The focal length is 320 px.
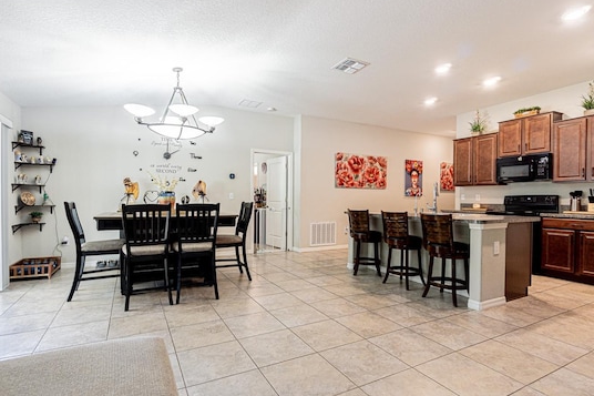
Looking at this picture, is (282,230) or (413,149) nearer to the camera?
(282,230)

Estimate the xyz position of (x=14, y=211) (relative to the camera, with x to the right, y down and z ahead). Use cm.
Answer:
(-406, 20, 448)

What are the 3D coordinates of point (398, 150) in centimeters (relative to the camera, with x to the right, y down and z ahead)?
(247, -115, 775)

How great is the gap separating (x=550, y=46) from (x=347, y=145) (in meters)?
3.89

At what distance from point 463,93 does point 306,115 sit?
283 cm

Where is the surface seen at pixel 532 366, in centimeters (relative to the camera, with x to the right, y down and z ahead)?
(157, 113, 210)

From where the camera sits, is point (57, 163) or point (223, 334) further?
point (57, 163)

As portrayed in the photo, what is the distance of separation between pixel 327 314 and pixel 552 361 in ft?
5.53

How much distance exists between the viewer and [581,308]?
3.23 m

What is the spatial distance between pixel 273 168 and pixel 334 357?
5312mm

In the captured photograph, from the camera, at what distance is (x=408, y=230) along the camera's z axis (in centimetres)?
420

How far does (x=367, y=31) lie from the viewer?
3152mm

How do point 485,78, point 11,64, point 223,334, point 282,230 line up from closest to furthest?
point 223,334 < point 11,64 < point 485,78 < point 282,230

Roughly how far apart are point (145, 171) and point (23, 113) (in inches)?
72.9

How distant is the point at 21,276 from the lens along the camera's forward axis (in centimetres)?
412

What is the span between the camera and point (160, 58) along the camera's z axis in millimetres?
3581

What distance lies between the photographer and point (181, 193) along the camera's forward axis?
5.65 meters

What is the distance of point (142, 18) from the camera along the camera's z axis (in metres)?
2.75

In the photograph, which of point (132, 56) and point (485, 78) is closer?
point (132, 56)

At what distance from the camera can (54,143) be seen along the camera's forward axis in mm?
4901

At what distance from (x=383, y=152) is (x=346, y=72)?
144 inches

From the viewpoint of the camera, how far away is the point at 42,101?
15.0 feet

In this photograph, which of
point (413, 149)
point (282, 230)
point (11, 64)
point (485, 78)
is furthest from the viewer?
point (413, 149)
